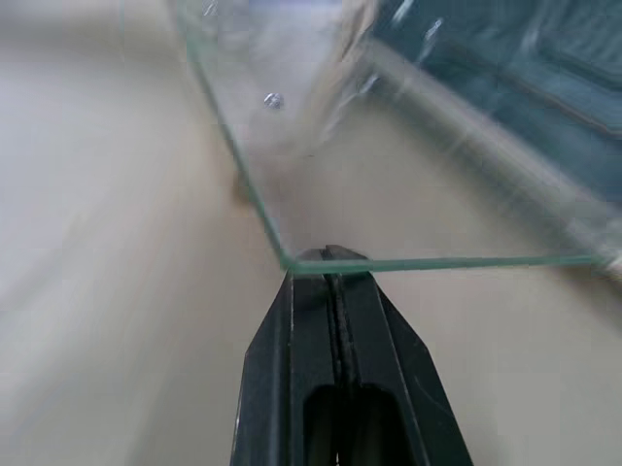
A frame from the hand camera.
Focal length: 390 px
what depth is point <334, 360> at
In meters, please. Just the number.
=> 0.062
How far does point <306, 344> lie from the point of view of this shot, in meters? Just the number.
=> 0.063
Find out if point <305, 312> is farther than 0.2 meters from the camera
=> No.
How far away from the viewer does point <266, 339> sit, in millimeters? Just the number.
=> 67
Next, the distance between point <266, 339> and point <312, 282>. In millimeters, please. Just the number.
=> 15
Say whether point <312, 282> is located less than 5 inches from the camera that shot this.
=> Yes.
